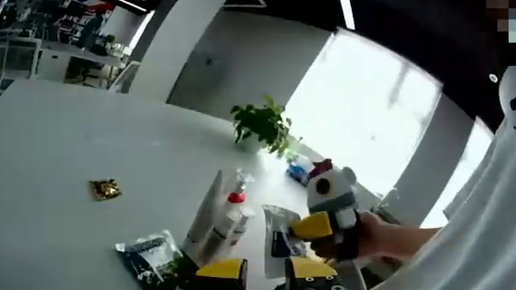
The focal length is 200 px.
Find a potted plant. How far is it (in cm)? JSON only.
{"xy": [263, 127], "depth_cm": 107.6}
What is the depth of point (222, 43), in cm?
297.0
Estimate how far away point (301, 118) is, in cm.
260.5
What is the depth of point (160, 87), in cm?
258.6
